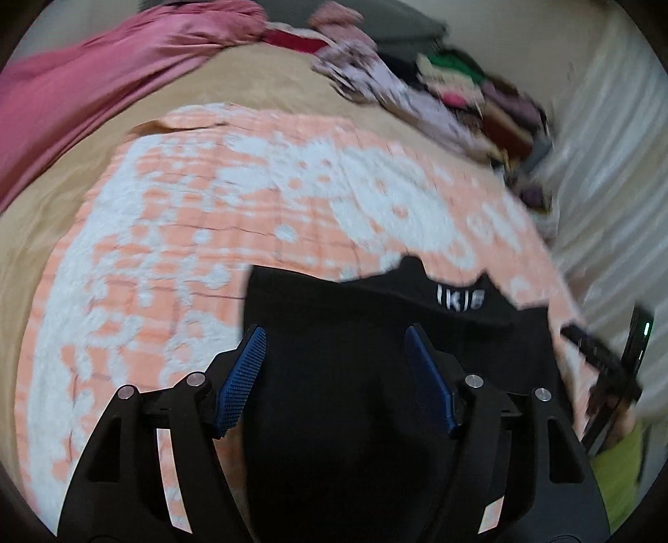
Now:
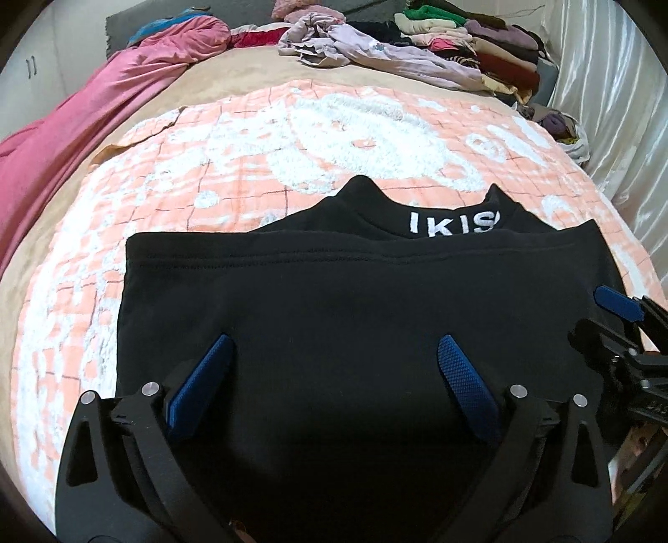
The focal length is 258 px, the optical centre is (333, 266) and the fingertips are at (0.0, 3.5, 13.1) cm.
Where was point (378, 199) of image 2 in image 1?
[423, 274]
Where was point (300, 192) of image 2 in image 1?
[364, 250]
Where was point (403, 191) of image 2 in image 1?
[426, 262]
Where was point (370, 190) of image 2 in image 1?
[419, 268]
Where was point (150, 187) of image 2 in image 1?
[218, 195]
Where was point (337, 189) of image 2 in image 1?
[389, 255]
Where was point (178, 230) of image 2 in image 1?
[270, 260]
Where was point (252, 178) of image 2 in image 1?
[324, 225]
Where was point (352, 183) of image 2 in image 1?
[408, 260]
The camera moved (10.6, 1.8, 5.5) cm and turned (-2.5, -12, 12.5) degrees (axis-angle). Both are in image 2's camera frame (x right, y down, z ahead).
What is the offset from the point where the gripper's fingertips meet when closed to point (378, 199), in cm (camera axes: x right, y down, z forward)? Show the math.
In image 1: (423, 274)
Lens distortion: small
Without the rotation = (423, 274) rotated by (2.5, 12, -12.5) degrees = (487, 235)
Disparity in x = 487 − 378 = 109 px
Pixels from centre = 487 − 333 = 154 px
Depth = (focal length × move right − pixels from centre × move ahead) ÷ disparity = (258 × 10.6 − 154 × 5.5) ÷ 109 = (2734.8 − 847) ÷ 109 = 1887.8 ÷ 109 = 17.3 cm
Right of the camera ≈ 3.2 cm
Down from the camera ≈ -4.7 cm
From the fingertips = (right, down, depth) − fingertips = (3.2, -4.7, 17.3) − (0.0, 3.5, 13.1) = (3.2, -8.2, 4.2) cm
If I closed now, would that point be between the fingertips? no
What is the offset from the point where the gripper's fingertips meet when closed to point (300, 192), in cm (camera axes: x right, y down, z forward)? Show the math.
In image 1: (364, 250)
Lens distortion: small
Without the rotation = (364, 250) rotated by (2.5, 12, -12.5) degrees = (415, 225)
Disparity in x = 415 − 300 = 115 px
Pixels from centre = 415 − 333 = 82 px
Depth = (focal length × move right − pixels from centre × move ahead) ÷ disparity = (258 × 10.6 − 82 × 5.5) ÷ 115 = (2734.8 − 451) ÷ 115 = 2283.8 ÷ 115 = 19.9 cm
Right of the camera ≈ -2.6 cm
Down from the camera ≈ -5.9 cm
From the fingertips = (right, down, depth) − fingertips = (-2.6, -5.9, 19.9) − (0.0, 3.5, 13.1) = (-2.6, -9.4, 6.8) cm
If I closed now, would that point be between the fingertips? no
